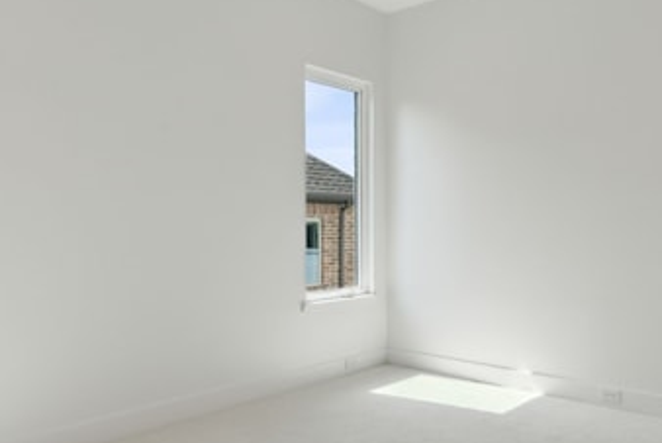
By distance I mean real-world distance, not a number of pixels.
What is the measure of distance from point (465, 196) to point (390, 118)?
98 cm

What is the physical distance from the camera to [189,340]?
12.1ft

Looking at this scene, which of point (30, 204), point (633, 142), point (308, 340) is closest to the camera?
point (30, 204)

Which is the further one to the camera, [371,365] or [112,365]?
[371,365]

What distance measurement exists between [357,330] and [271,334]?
2.85 feet

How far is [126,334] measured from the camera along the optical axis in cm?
341

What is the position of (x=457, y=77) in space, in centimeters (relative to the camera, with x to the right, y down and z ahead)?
(96, -109, 454)

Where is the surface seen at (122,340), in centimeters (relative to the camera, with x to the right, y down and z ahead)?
(-110, 64, 339)

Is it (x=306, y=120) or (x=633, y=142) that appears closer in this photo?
(x=633, y=142)

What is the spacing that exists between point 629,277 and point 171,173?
282 cm

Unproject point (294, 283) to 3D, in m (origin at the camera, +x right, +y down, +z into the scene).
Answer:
(-0.24, 0.43, 4.29)

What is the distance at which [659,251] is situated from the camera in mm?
3490

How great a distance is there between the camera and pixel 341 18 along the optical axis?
15.3 feet

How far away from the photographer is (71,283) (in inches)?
126

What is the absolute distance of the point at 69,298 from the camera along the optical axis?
3.19 m

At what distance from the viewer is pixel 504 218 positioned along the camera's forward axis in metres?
4.25

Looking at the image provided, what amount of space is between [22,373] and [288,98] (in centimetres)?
230

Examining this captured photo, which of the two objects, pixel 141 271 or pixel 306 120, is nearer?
pixel 141 271

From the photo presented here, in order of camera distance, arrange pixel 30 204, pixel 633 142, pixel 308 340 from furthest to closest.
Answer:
pixel 308 340, pixel 633 142, pixel 30 204

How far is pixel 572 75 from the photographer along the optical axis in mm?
3905

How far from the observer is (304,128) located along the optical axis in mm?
4346

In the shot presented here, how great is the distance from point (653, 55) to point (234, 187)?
2.70 m

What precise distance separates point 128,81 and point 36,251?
39.8 inches
